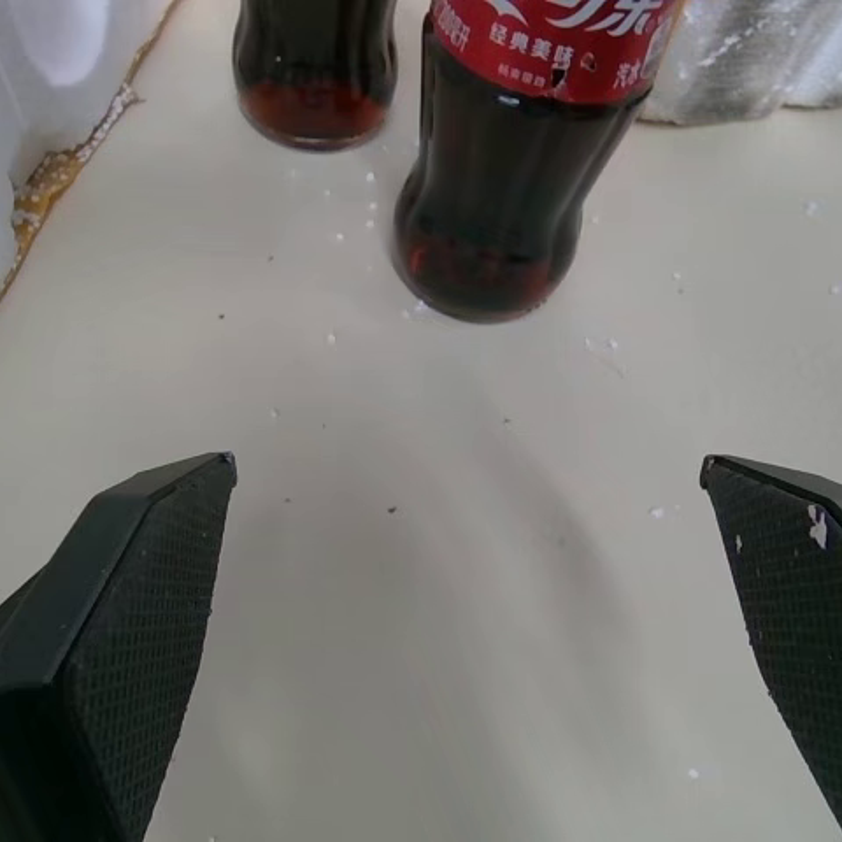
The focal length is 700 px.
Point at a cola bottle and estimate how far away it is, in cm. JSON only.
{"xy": [311, 60], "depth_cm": 22.0}
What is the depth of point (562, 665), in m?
0.167
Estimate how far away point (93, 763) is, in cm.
6.1
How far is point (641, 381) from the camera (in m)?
0.215
